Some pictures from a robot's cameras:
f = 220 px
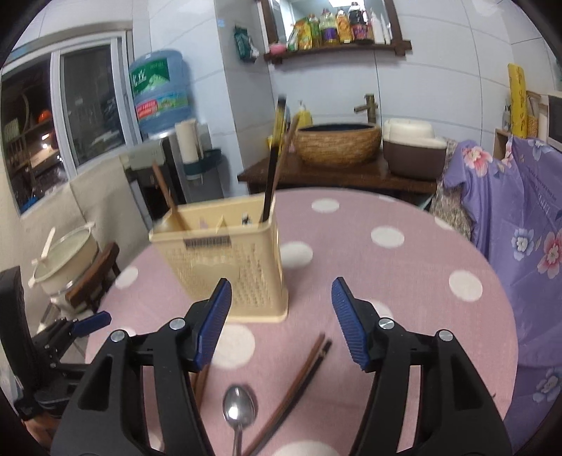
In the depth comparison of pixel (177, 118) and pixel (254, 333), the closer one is pixel (254, 333).
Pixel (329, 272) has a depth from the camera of 34.7 cm.
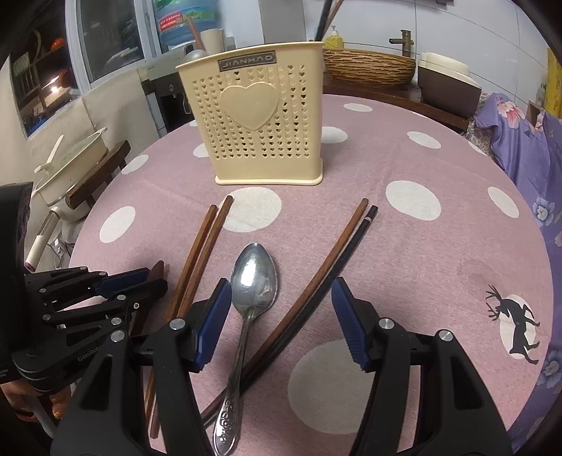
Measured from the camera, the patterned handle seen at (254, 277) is 15.0 cm away.
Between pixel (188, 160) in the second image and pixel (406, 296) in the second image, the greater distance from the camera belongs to pixel (188, 160) in the second image.
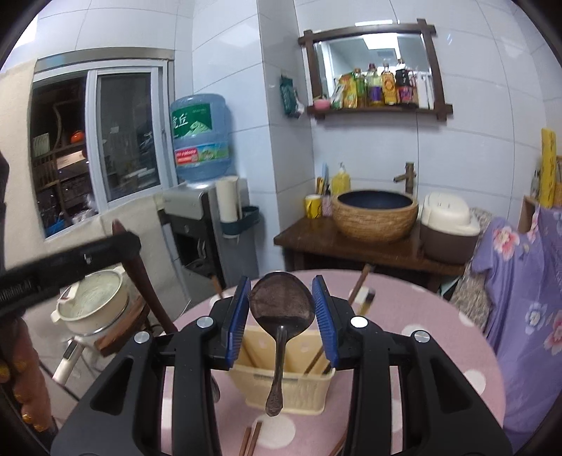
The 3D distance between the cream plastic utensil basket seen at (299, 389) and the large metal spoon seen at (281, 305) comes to 19.7 cm.
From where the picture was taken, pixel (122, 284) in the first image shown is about 37.6 cm away.
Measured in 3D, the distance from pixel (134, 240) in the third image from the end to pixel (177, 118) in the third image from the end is 65.1 cm.
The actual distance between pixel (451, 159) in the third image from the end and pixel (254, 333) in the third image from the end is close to 79.3 cm.
